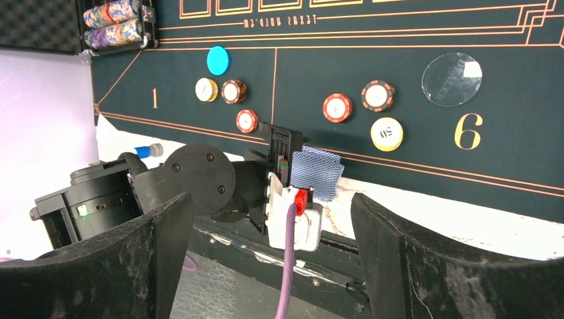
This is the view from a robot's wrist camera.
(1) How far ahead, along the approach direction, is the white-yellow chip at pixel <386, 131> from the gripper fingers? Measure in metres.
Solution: 0.193
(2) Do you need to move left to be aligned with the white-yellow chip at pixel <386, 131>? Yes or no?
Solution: no
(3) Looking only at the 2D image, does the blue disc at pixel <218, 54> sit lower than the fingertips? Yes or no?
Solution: no
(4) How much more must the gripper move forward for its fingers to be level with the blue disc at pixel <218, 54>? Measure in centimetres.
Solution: 39.4
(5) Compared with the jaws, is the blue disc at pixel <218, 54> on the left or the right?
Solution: left
